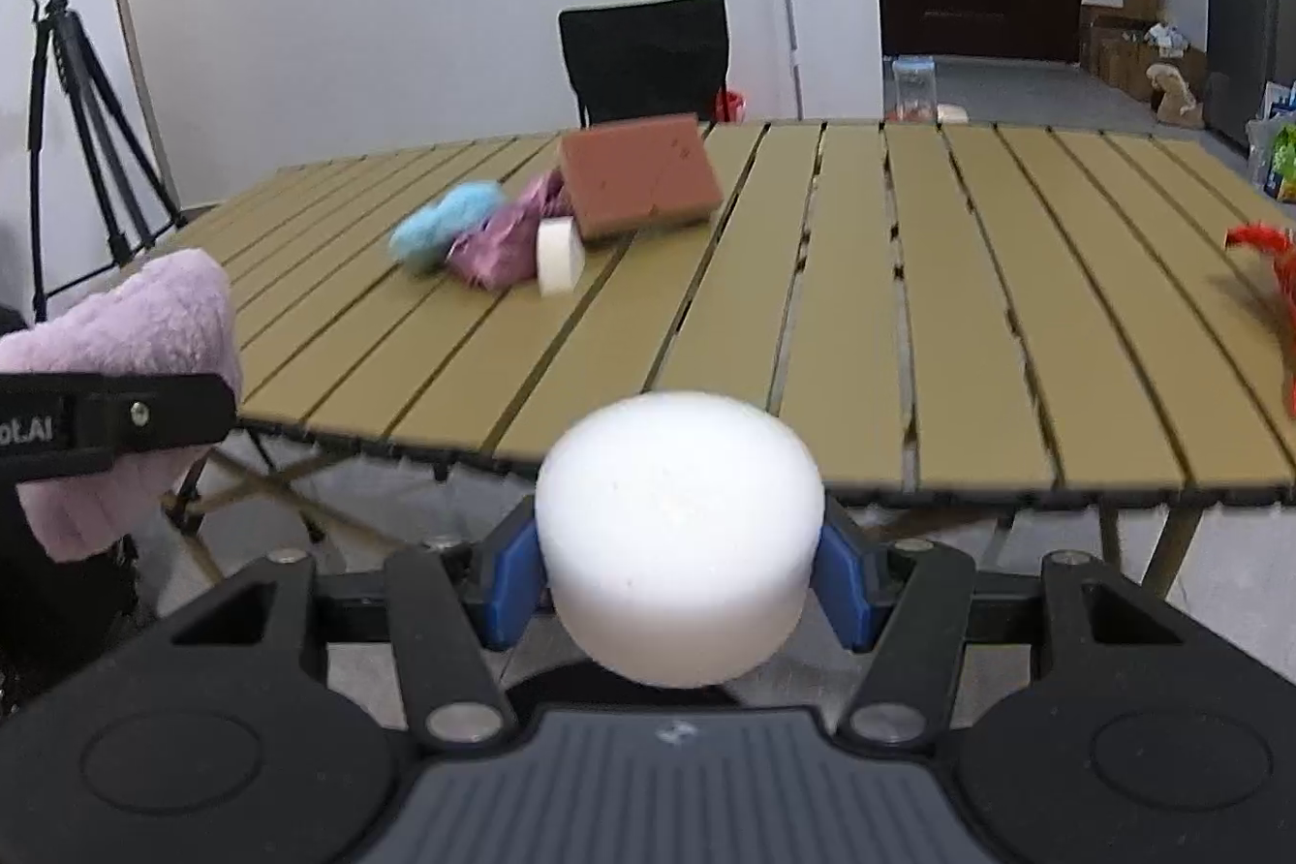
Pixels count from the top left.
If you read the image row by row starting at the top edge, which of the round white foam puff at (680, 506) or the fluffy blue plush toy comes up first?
The fluffy blue plush toy.

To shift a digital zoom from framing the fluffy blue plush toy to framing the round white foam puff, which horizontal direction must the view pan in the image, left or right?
Right.

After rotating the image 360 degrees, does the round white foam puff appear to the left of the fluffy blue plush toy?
No.

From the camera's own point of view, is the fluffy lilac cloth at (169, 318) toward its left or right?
Left.

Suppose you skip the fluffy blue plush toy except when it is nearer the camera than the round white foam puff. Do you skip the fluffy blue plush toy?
Yes.

